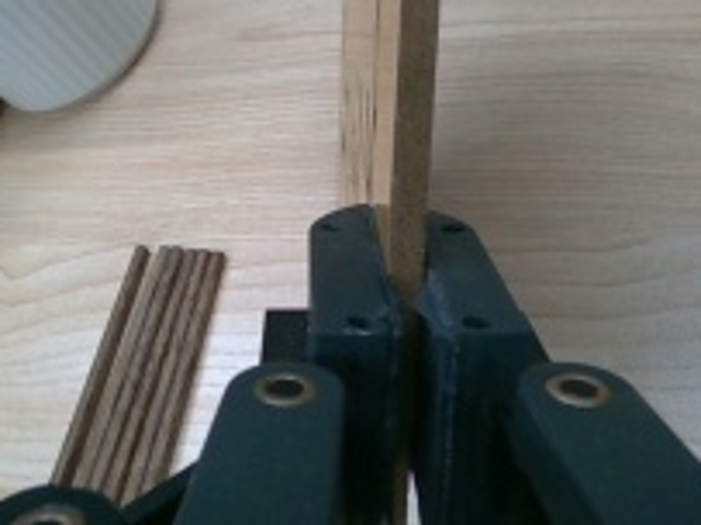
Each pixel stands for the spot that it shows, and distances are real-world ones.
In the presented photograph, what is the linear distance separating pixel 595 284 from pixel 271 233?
10.1 centimetres

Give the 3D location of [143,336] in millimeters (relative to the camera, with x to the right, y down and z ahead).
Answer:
(-66, 23, 236)

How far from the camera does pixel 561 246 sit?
0.655ft

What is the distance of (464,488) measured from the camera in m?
0.08

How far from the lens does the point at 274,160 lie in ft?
0.83

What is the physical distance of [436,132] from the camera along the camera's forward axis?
23.3 centimetres

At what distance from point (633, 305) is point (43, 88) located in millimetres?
236

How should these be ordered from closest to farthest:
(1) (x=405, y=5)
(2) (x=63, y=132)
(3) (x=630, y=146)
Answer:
(1) (x=405, y=5), (3) (x=630, y=146), (2) (x=63, y=132)

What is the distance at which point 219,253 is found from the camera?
0.791 feet

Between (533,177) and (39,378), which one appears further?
(39,378)

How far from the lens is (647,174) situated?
0.20 m

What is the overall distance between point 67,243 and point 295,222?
0.10 meters

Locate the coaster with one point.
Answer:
(391, 29)

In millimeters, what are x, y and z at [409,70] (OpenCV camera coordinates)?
(6, -20, 77)

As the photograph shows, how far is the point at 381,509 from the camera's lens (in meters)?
0.09

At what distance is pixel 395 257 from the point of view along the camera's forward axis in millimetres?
88

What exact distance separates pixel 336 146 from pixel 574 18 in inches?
3.32

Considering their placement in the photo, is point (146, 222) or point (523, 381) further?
point (146, 222)
